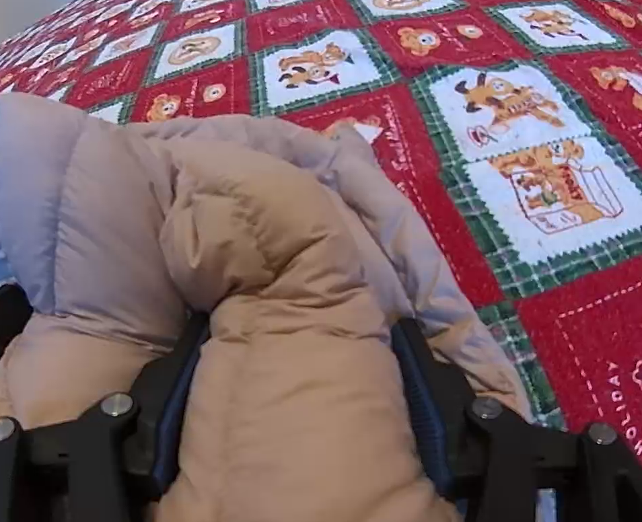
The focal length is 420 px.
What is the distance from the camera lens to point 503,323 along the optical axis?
0.13 m

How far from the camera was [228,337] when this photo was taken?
0.10m

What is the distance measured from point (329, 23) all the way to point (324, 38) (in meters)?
0.03

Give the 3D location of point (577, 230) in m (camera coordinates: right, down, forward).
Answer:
(0.103, -0.010, 0.142)

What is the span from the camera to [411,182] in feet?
0.58

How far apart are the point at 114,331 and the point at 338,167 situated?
0.278ft

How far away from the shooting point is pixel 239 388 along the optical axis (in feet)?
0.27

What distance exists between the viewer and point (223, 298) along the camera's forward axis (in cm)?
10.4

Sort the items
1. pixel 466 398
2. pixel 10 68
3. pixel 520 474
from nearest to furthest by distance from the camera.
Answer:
pixel 520 474 → pixel 466 398 → pixel 10 68

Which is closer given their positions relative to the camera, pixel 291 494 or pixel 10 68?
pixel 291 494

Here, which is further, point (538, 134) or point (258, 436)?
point (538, 134)

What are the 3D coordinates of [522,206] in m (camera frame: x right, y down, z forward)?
(0.084, -0.021, 0.155)

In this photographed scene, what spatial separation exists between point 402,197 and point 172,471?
10.0 centimetres

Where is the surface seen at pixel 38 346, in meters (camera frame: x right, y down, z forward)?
(-0.076, 0.025, 0.091)

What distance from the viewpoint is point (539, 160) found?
166 mm

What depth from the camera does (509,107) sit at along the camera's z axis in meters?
0.19

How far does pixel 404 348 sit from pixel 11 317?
0.388 ft

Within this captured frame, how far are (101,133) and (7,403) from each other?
0.267ft

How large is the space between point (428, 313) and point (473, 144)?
0.351 feet

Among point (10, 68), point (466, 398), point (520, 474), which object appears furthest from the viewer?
point (10, 68)

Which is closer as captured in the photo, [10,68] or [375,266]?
[375,266]

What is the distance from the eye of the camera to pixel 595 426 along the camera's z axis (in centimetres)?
6.7

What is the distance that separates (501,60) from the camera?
219 mm
